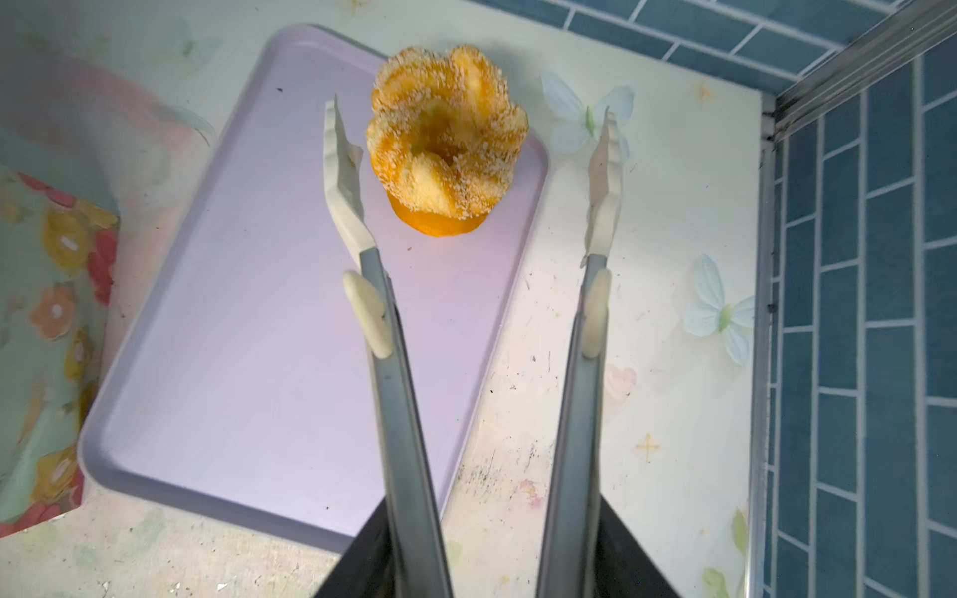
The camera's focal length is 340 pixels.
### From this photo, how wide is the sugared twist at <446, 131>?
Approx. 11.3 centimetres.

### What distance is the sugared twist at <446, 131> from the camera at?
Approx. 25.8 centimetres.

